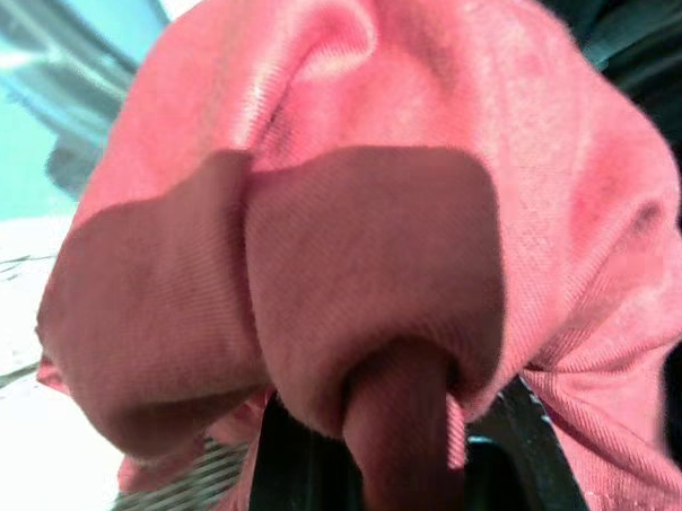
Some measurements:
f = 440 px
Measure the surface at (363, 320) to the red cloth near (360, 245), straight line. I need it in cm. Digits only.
1.0
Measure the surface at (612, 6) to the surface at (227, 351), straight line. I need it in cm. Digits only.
24.9
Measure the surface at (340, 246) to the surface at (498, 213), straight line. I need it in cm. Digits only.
2.2
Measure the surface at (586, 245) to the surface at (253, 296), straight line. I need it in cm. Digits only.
5.3
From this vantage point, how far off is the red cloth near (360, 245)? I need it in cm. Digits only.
6.0
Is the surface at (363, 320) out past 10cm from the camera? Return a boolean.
False
